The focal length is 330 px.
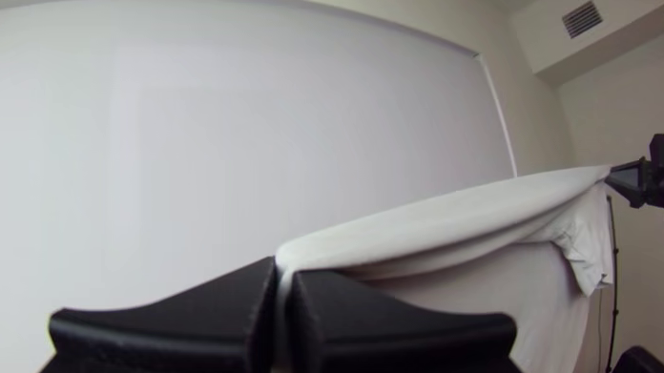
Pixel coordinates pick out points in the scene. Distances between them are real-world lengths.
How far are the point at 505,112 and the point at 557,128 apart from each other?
525mm

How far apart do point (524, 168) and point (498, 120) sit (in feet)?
0.683

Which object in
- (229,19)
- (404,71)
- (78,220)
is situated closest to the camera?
(78,220)

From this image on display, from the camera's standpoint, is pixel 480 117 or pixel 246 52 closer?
pixel 246 52

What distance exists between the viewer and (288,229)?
61.9 centimetres

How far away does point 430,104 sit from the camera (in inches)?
35.13

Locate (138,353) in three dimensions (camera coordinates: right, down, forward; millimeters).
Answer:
(-25, 23, 35)

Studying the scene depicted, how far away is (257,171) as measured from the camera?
613 mm

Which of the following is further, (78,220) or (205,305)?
(78,220)

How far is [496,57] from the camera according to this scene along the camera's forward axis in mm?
1169

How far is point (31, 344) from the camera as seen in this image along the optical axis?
341 mm

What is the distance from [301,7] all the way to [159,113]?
0.462m

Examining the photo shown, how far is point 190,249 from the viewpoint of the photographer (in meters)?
0.526

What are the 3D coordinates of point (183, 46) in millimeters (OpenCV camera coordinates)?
(-301, -295, 592)

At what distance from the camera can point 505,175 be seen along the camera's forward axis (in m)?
1.009

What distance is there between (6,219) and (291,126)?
1.982 feet

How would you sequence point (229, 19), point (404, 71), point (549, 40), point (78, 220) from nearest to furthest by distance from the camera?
point (78, 220) → point (229, 19) → point (404, 71) → point (549, 40)

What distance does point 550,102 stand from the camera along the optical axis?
4.446 feet

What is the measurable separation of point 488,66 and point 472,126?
1.149 feet

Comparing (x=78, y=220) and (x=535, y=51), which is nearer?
(x=78, y=220)

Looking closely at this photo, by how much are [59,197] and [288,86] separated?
51.5cm

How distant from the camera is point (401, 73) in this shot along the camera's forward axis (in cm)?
86.3

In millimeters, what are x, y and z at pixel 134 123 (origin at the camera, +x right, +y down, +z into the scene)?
(-359, -116, 518)
